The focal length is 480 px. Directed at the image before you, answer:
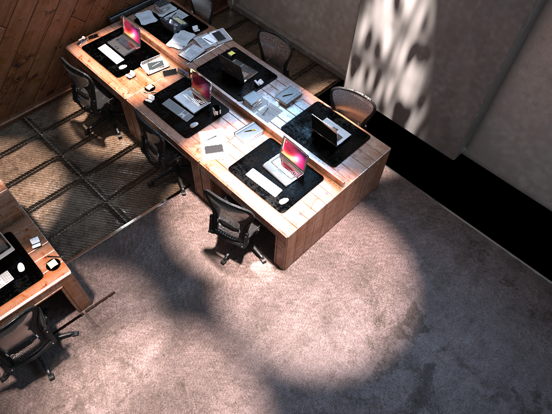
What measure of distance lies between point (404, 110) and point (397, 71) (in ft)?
1.79

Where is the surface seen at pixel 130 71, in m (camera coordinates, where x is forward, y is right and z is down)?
(6.05, -1.84, -1.72)

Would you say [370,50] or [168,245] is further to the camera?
[370,50]

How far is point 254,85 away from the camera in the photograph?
238 inches

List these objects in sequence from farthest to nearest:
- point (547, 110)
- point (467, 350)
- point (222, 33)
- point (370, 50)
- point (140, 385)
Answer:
point (222, 33), point (370, 50), point (547, 110), point (467, 350), point (140, 385)

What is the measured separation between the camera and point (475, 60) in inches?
205

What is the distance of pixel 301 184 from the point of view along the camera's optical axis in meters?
5.17

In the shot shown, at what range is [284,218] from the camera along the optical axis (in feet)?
16.2

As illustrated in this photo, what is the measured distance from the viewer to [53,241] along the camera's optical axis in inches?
217

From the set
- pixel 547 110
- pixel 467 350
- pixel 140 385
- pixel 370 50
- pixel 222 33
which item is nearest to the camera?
pixel 140 385

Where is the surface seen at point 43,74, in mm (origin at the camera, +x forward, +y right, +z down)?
(6494, -3152, -1805)

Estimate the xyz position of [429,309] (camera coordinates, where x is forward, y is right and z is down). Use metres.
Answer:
(5.19, 1.67, 1.12)

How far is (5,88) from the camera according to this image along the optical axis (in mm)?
6225

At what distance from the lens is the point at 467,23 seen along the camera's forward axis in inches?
198

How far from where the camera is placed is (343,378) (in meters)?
4.74

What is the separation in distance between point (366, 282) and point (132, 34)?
4.40m

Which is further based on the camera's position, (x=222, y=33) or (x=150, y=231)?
(x=222, y=33)

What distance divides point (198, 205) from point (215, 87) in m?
1.47

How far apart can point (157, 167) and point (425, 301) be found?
134 inches

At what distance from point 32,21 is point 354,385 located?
570cm

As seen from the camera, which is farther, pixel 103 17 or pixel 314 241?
pixel 103 17

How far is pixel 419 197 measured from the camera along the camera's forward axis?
19.8 ft

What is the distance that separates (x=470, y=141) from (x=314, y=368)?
364 centimetres
